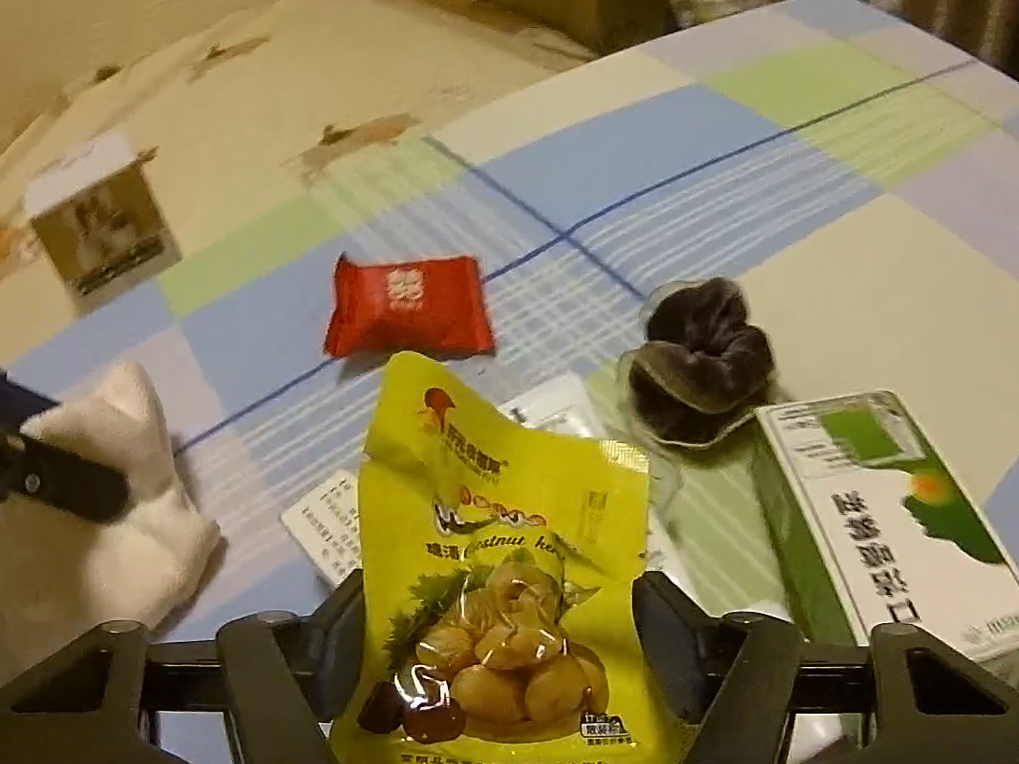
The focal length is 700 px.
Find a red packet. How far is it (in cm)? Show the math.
Pixel: (397, 306)
Edges: (335, 305), (483, 305)
Span in pixels = 483 - 335 = 148 px
Actual span ≈ 5.6 cm
Distance from the camera = focal length · actual span / span in pixels = 700 · 5.6 / 148 = 26.5 cm
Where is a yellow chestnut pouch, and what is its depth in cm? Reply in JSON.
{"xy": [501, 537], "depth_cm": 14.0}
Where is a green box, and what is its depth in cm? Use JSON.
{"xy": [874, 529], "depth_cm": 16.0}
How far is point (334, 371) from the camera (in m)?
0.260
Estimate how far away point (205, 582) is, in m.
0.209
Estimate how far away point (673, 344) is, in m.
0.223
